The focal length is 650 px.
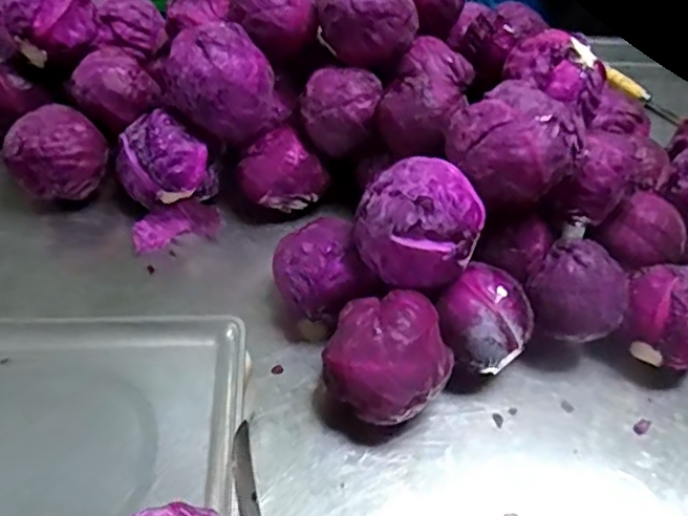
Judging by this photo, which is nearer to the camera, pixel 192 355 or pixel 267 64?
pixel 192 355

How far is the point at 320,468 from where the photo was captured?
57.4 centimetres

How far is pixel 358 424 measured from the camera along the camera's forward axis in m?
0.60

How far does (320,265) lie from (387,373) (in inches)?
4.95

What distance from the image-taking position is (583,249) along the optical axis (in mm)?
607

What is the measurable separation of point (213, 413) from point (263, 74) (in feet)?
1.30

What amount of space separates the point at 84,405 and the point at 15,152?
368 mm

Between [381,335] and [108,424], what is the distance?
0.726 feet

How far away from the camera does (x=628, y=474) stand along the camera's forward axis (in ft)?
1.90

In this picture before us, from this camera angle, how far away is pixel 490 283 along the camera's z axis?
1.959 ft

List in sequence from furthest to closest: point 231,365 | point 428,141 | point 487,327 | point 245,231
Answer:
point 245,231, point 428,141, point 487,327, point 231,365

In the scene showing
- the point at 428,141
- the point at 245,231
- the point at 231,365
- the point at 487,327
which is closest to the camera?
the point at 231,365

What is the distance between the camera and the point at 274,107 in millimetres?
783

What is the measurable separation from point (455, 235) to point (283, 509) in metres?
0.27

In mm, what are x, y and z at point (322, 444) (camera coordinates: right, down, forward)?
(-20, 169, 592)

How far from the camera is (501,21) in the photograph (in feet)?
2.49

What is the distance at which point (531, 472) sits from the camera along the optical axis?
576 mm

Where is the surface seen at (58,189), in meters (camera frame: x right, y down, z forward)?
(-0.329, -0.079, 0.751)

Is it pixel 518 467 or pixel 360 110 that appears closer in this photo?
pixel 518 467

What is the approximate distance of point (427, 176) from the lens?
56.7 cm

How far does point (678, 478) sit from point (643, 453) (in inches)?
1.32

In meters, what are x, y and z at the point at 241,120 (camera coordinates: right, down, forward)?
(-0.113, -0.152, 0.721)

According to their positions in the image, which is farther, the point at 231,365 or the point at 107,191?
the point at 107,191
